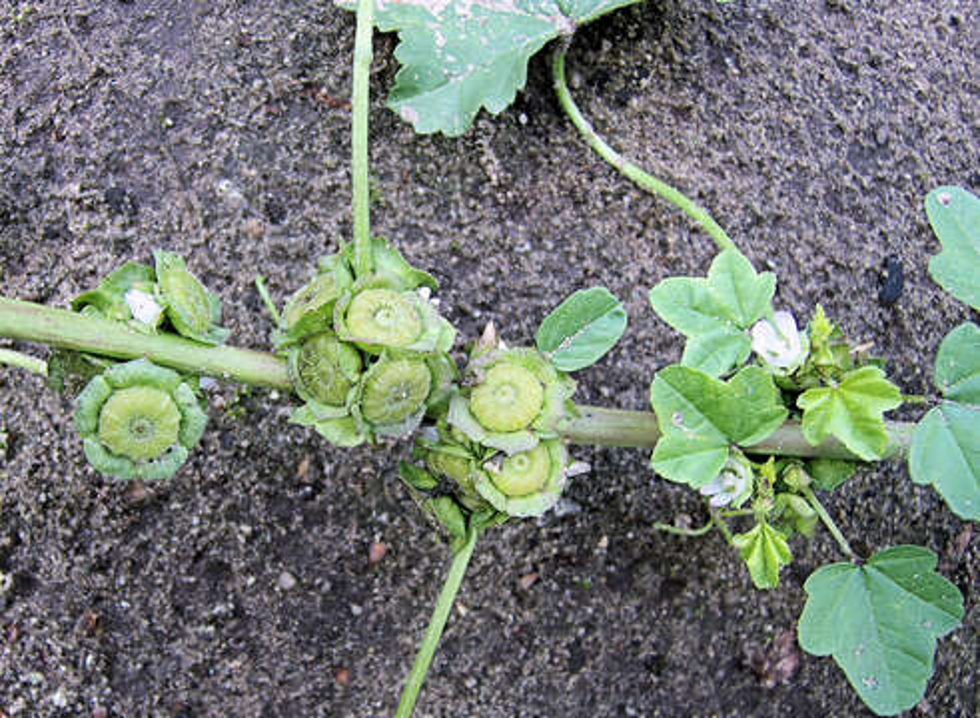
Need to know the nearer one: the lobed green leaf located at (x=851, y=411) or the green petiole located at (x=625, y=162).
lobed green leaf
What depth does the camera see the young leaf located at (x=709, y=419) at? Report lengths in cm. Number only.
13.6
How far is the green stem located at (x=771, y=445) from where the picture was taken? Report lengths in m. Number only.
0.144
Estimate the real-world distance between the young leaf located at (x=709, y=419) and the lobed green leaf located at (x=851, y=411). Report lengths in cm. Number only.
1.3
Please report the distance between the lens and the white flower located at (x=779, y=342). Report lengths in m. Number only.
0.139
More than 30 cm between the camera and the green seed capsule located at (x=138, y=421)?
no
